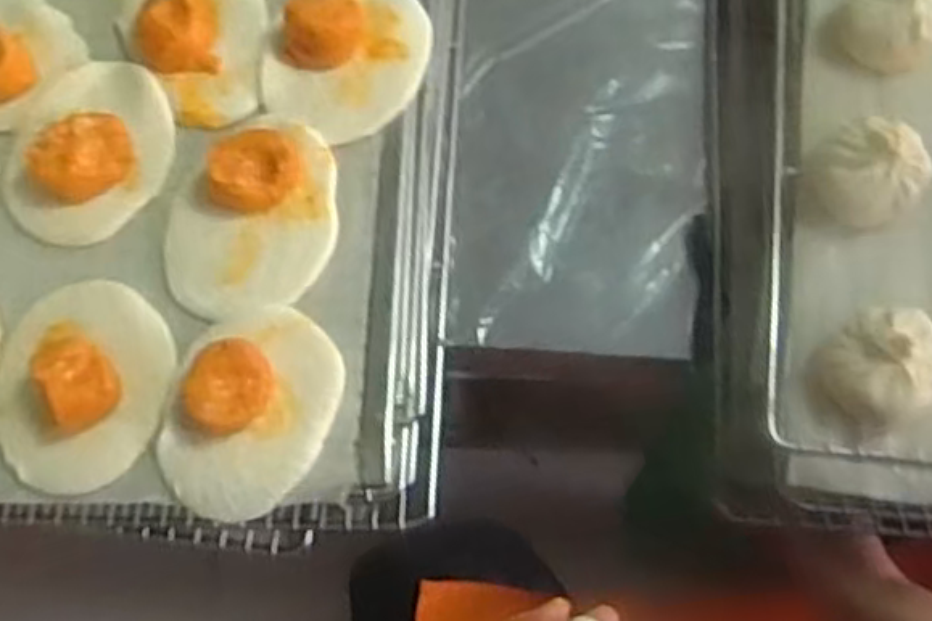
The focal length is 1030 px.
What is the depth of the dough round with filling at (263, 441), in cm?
48.6
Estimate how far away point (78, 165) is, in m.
0.520
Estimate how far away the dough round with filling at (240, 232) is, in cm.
52.2
